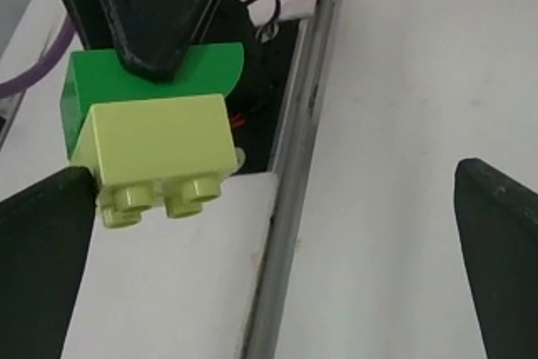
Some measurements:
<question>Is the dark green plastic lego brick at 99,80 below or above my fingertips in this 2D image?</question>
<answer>above</answer>
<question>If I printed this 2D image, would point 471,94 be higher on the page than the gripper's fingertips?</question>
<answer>yes</answer>
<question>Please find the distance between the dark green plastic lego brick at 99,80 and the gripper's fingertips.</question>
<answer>approx 5.3 cm</answer>
